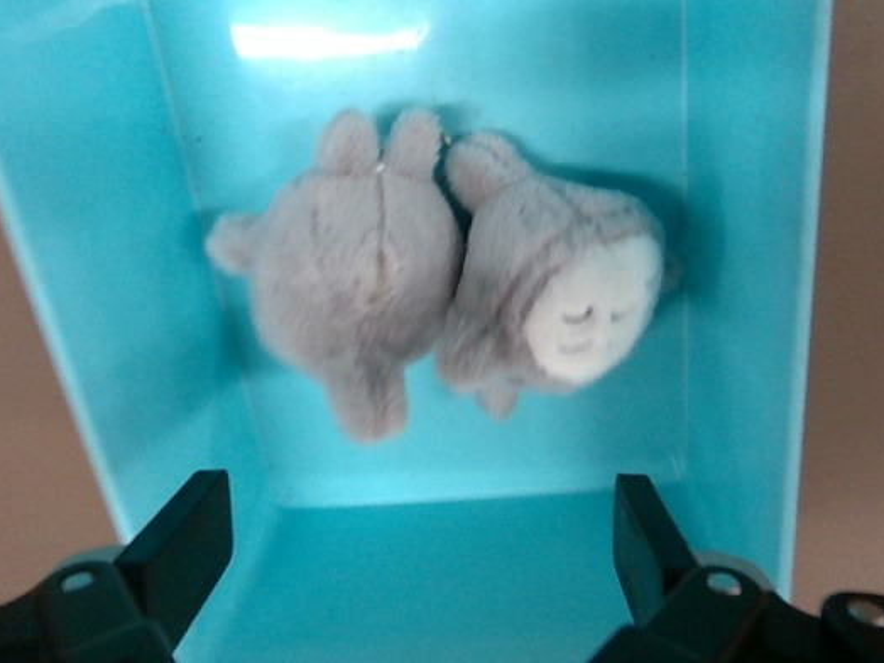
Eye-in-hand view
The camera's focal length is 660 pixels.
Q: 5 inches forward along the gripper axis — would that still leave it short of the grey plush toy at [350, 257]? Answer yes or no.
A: No.
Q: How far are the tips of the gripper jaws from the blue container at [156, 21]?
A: About 9.0 inches.
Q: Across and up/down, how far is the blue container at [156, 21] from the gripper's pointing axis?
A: Left by 4.6 inches and up by 6.0 inches.
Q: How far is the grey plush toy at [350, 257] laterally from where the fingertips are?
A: Left by 1.1 inches.
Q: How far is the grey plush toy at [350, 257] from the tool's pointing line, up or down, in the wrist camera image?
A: Up by 2.3 inches.
